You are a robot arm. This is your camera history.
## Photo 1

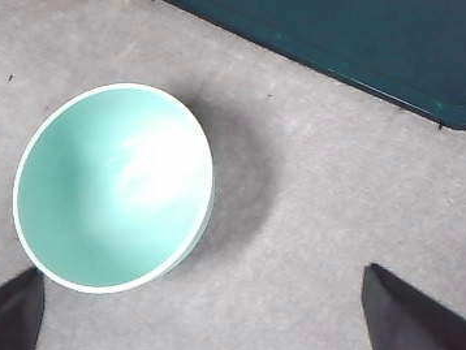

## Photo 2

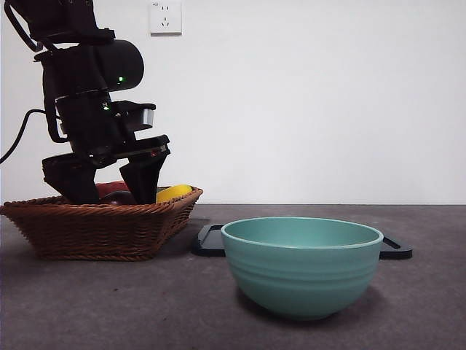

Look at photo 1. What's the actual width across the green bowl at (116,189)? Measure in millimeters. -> 126 mm, roughly.
